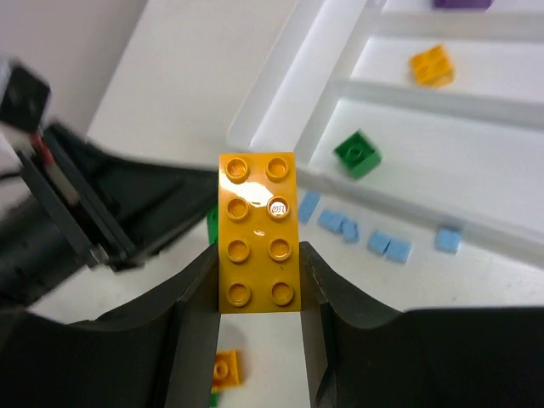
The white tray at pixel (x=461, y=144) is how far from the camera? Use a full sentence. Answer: From the lens, the white tray at pixel (x=461, y=144) is about 29.1 cm away.
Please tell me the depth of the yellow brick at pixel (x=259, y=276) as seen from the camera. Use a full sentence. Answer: The yellow brick at pixel (x=259, y=276) appears at a camera distance of 12.8 cm.
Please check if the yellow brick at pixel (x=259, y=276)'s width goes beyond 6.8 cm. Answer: No.
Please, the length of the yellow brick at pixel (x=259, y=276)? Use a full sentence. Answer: Measured along its longest side, the yellow brick at pixel (x=259, y=276) is about 6.1 cm.
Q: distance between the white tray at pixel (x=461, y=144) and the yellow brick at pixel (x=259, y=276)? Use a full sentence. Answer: The segment joining the white tray at pixel (x=461, y=144) and the yellow brick at pixel (x=259, y=276) has a length of 25.0 cm.
